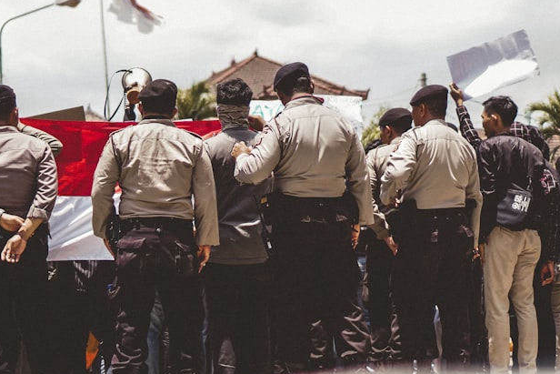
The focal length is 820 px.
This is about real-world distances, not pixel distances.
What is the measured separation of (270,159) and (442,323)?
158 cm

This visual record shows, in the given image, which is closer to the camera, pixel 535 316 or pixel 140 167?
pixel 140 167

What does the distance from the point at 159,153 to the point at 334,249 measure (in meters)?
1.12

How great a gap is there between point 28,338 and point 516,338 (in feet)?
12.0

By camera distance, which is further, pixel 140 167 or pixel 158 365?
pixel 158 365

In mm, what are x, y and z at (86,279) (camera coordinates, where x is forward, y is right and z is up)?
(5969, -1420, -681)

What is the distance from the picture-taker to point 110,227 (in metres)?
4.71

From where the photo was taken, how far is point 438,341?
23.0 feet

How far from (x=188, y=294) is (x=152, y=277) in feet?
0.79

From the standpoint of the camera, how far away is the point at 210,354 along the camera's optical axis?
510cm

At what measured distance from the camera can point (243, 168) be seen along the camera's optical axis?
15.1 feet

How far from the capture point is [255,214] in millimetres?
4931

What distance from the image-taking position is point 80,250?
20.2 feet

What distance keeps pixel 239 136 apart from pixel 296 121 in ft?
1.81

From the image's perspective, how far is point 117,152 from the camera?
4615 mm

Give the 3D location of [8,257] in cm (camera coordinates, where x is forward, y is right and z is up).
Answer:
(454, -152, -40)

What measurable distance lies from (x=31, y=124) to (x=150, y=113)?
1810 millimetres

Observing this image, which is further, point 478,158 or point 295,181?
point 478,158

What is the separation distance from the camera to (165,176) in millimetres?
4571

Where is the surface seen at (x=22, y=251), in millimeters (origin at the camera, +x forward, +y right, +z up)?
(4604, -1465, -367)

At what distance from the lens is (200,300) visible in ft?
15.3
